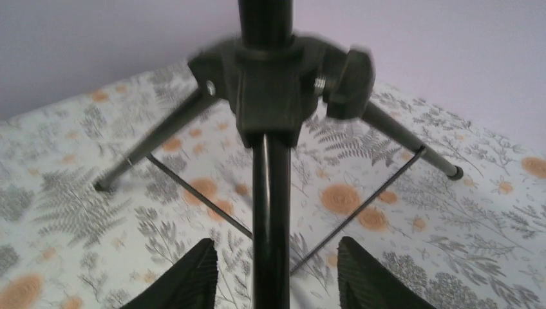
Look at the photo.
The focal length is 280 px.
The black tripod music stand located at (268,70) appears at a camera distance of 0.096 metres.
The black tripod leg located at (376,117) appears at a camera distance of 0.194 metres.
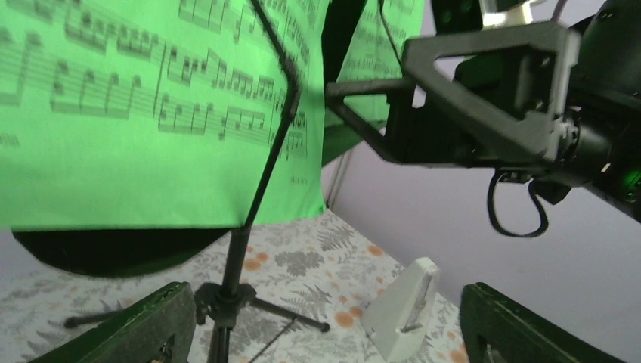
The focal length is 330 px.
The black tripod music stand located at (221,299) appears at a camera distance of 0.364 metres.
